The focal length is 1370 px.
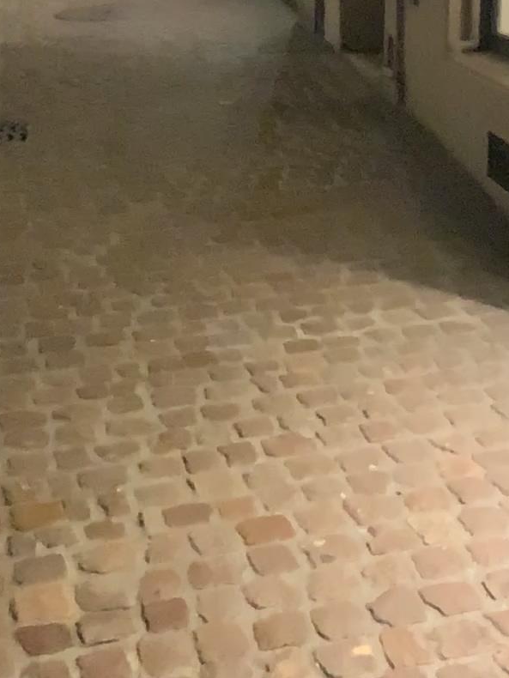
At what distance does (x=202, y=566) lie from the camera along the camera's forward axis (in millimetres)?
2588

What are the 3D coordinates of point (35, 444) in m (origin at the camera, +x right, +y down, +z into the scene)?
(-0.49, 0.24, 3.07)

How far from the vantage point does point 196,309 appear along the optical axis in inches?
150

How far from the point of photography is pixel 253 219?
455cm

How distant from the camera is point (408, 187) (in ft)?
15.8

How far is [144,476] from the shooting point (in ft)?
9.58

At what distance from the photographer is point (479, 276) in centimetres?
396

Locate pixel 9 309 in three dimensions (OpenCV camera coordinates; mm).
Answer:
(-695, -84, 3850)

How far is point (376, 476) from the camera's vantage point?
2879 mm

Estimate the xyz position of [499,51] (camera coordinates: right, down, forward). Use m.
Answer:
(0.81, -0.95, 4.61)

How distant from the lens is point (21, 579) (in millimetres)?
2552

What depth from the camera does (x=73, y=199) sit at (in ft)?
15.8
